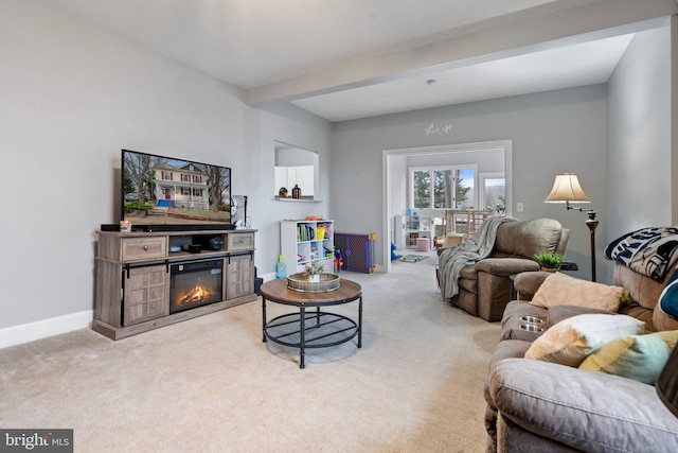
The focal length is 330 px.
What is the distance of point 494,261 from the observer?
3.38 metres

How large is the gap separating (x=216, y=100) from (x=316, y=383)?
3.70 m

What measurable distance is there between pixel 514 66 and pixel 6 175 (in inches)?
200

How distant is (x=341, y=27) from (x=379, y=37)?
1.42 ft

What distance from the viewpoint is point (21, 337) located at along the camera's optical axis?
8.92ft

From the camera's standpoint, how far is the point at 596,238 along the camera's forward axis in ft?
14.8

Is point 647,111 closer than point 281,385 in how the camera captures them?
No

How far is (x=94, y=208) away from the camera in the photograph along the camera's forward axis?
3168 millimetres

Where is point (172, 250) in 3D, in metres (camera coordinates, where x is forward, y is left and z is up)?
(3.56, 1.77, -0.26)

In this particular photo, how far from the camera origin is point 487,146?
204 inches

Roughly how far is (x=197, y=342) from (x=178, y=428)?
1.18 m

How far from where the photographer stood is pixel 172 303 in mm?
3283

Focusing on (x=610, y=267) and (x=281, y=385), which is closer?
(x=281, y=385)

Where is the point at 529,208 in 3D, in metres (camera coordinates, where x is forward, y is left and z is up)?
(4.90, -2.78, 0.26)

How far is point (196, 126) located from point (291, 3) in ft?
6.48

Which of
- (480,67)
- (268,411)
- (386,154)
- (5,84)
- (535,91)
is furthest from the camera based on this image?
(386,154)

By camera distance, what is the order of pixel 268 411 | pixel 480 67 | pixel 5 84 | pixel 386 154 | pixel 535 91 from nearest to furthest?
1. pixel 268 411
2. pixel 5 84
3. pixel 480 67
4. pixel 535 91
5. pixel 386 154

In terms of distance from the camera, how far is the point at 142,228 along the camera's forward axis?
3240 millimetres

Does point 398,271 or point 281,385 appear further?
point 398,271

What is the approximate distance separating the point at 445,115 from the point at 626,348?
5100 mm

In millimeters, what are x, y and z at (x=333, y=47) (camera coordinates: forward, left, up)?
(3473, 60, 1857)

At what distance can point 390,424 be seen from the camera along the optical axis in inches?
66.7

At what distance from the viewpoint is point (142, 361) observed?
2.42m
